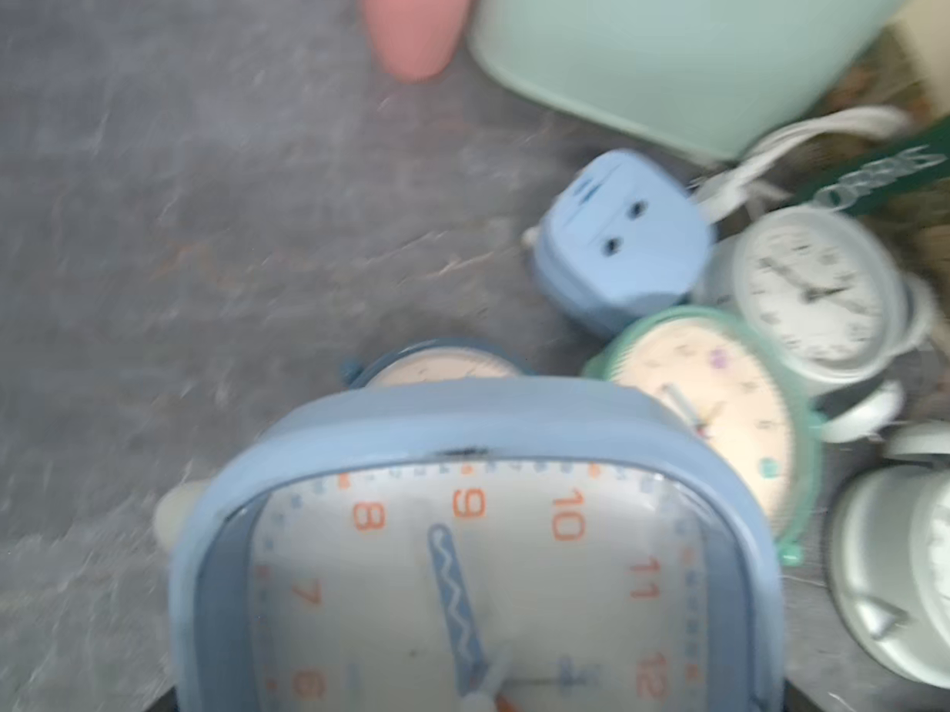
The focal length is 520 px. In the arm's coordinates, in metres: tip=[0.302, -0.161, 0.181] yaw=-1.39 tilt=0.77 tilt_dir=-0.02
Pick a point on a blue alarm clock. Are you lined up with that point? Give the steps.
Blue alarm clock: at (377, 664)
Where the gripper would land if lowered straight down: (483, 684)
Offset right in the picture: about -0.019 m
Offset up in the picture: about 0.006 m
Picture right, in the arm's axes = (cos(yaw), sin(yaw)) = (cos(-1.39), sin(-1.39)) = (0.180, -0.984)
Picture up, in the arm's axes = (-sin(yaw), cos(yaw)) = (0.984, 0.180)
Move = offset right * picture right + offset up * picture up = -0.019 * (0.180, -0.984) + 0.006 * (0.984, 0.180) = (0.002, 0.020) m
Goal = tip + move = (0.302, -0.161) + (0.002, 0.020) = (0.304, -0.141) m
Distance to move = sqrt(0.002^2 + 0.020^2) = 0.02010 m
Lined up (within 0.02 m)? 0.02010 >= 0.02, so no
